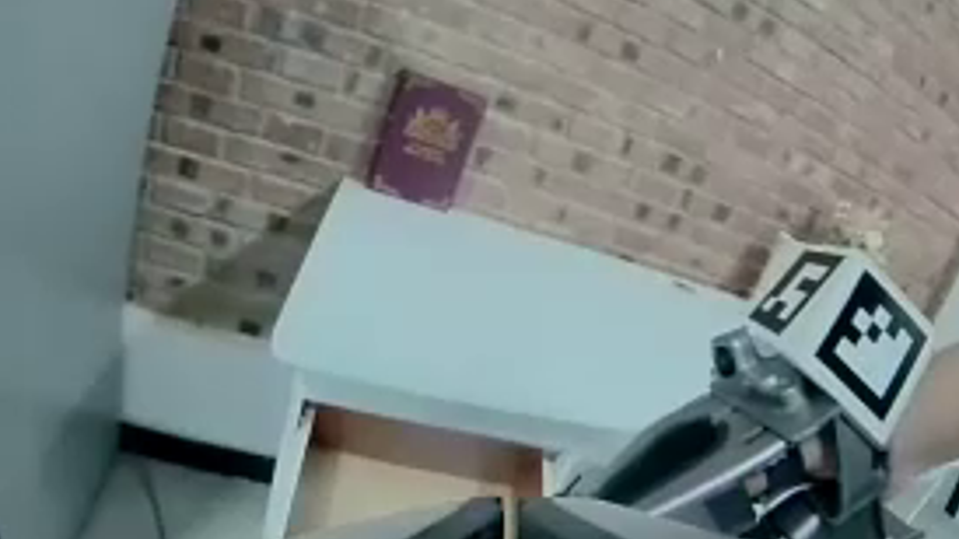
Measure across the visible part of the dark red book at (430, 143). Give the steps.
Actual span ≈ 15.2 cm
Edges: (384, 128), (467, 155)
Span in the image = √((467 − 384)² + (155 − 128)²) = 87 px
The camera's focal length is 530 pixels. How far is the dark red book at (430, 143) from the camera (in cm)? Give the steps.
Distance from the camera = focal length × actual span / span in the image = 530 × 15.2 / 87 = 92.6 cm
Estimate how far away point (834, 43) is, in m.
1.043
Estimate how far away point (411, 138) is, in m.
0.897
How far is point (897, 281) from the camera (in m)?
1.363
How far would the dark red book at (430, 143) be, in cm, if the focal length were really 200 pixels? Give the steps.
Distance from the camera = focal length × actual span / span in the image = 200 × 15.2 / 87 = 34.9 cm
